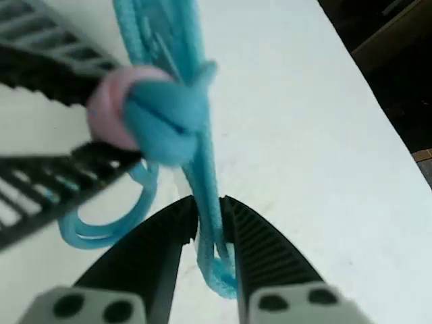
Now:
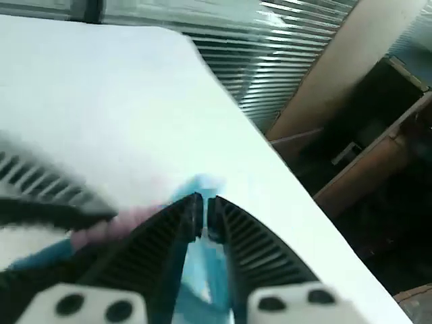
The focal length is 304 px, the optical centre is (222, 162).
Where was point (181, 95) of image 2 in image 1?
out of view
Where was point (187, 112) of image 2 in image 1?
out of view
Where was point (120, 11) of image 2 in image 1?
out of view
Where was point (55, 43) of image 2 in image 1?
out of view
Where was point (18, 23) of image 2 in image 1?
out of view
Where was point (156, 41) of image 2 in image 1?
out of view
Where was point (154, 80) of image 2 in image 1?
out of view
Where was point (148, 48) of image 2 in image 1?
out of view
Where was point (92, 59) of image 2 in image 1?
out of view
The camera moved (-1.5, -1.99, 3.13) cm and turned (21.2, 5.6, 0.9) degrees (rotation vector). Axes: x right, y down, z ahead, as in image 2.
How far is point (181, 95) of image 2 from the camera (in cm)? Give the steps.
In image 1: out of view, so can't triangulate
Depth ≈ 48.2 cm
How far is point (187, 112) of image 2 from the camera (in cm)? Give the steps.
In image 1: out of view, so can't triangulate
Depth ≈ 46.5 cm
